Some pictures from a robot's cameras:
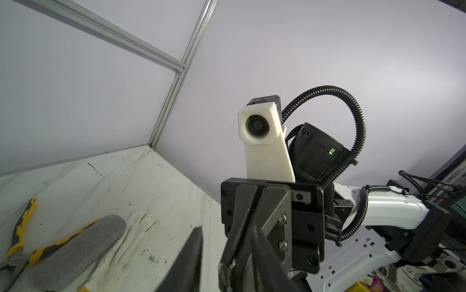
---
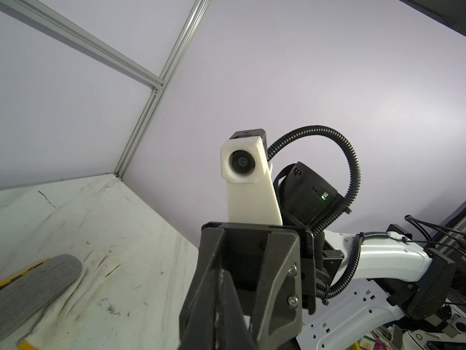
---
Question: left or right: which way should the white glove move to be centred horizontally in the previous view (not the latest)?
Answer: right

